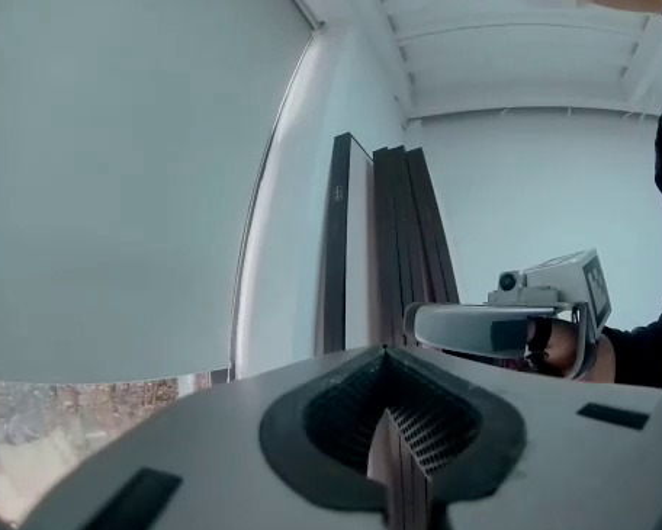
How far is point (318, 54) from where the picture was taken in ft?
2.579

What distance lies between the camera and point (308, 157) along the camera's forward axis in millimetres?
661

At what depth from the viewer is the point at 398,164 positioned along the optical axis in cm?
66.9

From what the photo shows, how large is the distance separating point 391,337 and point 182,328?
1.924 ft

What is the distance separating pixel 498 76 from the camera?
927 mm

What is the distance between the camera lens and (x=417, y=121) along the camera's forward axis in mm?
1543

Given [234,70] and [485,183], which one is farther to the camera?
[485,183]

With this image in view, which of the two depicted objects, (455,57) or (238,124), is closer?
(238,124)

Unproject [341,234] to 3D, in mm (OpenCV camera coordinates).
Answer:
(30, -86, 617)

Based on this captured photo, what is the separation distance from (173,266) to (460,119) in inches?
81.55

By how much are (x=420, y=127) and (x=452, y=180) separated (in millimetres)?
593

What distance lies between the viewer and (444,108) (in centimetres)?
134.1

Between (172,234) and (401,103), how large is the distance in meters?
1.798

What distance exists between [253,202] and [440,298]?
683 millimetres

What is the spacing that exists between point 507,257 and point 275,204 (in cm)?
138.5

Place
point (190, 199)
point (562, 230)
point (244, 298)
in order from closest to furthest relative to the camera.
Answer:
point (190, 199), point (244, 298), point (562, 230)

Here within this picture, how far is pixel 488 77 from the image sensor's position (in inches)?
38.32

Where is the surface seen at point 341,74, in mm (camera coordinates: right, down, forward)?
(11, -786, 722)

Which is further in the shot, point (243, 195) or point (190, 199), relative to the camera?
point (243, 195)

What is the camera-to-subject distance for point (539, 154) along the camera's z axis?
1.014 metres

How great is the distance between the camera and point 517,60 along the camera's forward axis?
2.465 feet

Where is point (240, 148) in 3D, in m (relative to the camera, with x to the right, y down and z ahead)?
(-0.320, -0.382, 0.676)

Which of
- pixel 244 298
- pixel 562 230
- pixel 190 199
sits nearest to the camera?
pixel 190 199
